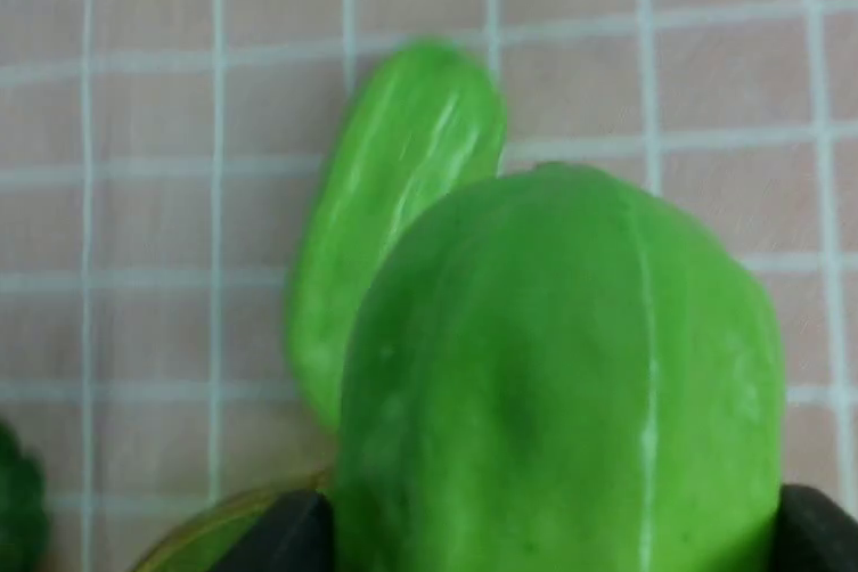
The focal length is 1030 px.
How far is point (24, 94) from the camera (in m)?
0.35
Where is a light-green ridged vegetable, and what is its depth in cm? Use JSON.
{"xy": [421, 146], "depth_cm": 28.8}
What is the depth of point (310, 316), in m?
0.27
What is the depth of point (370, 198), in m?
0.28
